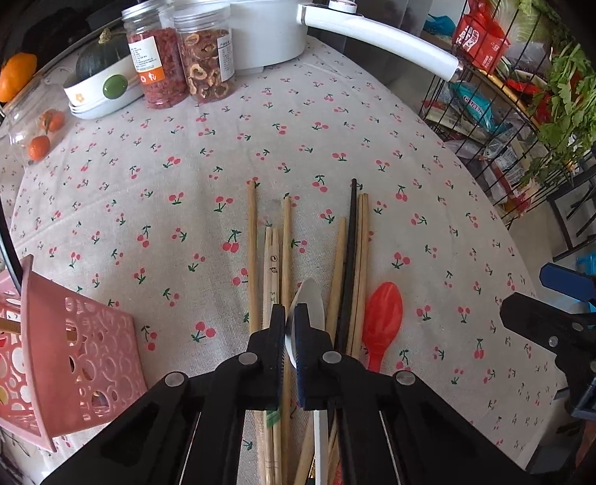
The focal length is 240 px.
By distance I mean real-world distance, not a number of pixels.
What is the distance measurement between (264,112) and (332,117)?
7.5 centimetres

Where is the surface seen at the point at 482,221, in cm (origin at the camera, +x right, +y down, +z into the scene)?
(19.7, -2.5, 19.7)

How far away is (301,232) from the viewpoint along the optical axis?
174 mm

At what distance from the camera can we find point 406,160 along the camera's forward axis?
220 mm

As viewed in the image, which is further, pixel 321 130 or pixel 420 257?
pixel 321 130

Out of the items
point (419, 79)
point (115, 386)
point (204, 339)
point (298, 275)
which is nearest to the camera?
point (115, 386)

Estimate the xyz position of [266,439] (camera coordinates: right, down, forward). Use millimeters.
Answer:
(-18, 120, 108)

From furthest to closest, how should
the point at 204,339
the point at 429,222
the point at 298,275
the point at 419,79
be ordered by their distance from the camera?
the point at 419,79 → the point at 429,222 → the point at 298,275 → the point at 204,339

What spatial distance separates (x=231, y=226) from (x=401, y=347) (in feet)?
0.495

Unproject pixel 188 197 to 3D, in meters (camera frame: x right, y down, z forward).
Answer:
(-0.089, -0.038, 0.178)

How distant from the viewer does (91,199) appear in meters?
0.165

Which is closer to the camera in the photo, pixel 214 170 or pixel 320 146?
pixel 214 170

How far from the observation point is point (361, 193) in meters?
0.193

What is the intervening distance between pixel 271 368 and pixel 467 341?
0.167m

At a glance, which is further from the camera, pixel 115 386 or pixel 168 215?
pixel 168 215

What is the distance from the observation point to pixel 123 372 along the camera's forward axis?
0.317ft

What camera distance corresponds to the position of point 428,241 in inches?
7.14

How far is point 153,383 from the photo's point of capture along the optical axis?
0.116 metres

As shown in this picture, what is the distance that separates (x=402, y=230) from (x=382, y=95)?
0.729 ft

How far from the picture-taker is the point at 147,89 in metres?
0.195

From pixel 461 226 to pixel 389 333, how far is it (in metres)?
0.136

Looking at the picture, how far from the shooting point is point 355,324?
5.68 inches

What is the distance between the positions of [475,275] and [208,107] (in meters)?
0.328
